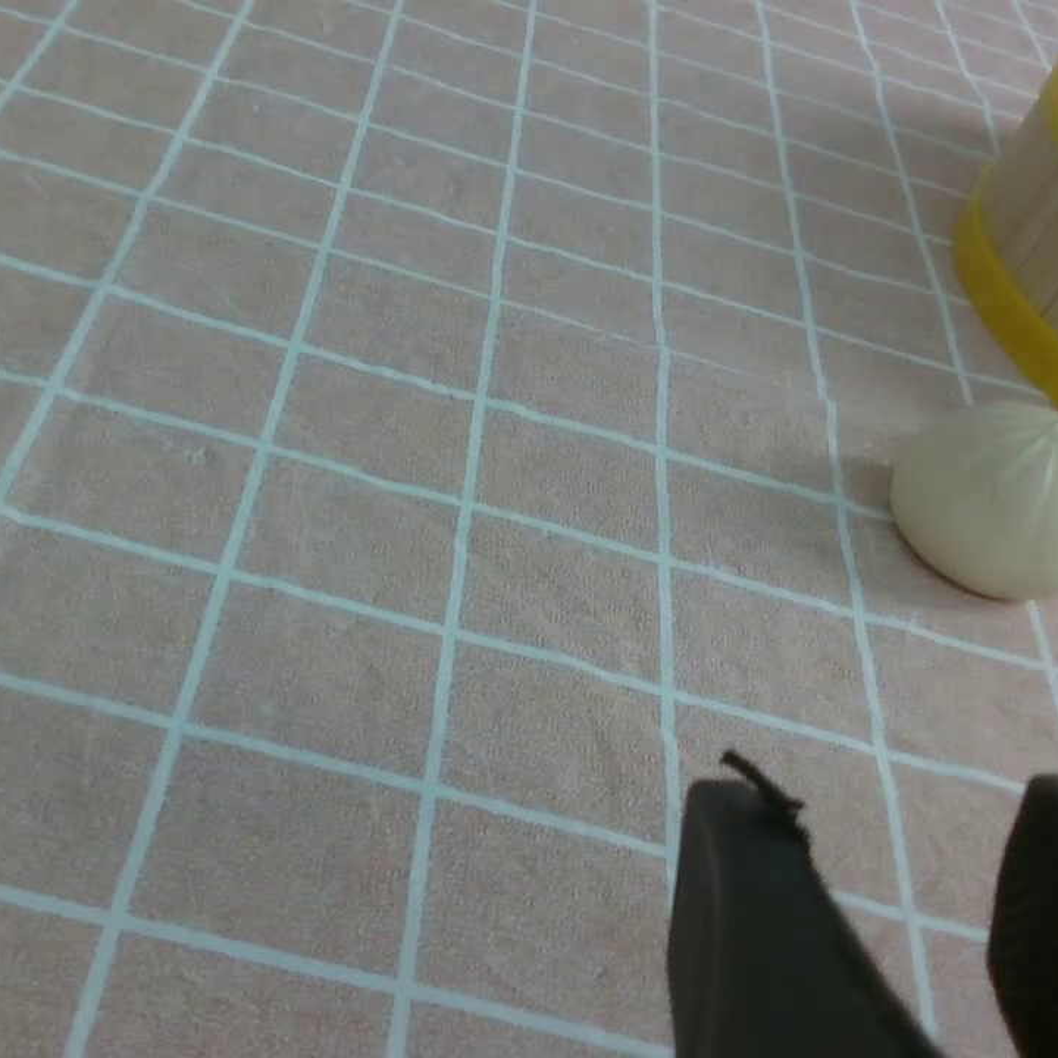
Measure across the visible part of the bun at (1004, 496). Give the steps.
Real size ≈ 4.8 cm
Opposite edges: (1004, 401), (1004, 600)
Apparent size = 600 − 401 = 199 px
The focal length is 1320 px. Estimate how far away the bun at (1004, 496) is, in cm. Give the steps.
Distance from the camera = focal length × real size / apparent size = 1320 × 4.8 / 199 = 31.8 cm
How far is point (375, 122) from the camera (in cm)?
42.7
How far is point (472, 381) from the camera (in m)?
0.344
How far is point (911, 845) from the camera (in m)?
0.274
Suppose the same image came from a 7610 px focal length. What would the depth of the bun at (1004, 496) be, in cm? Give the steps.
Distance from the camera = focal length × real size / apparent size = 7610 × 4.8 / 199 = 183.6 cm
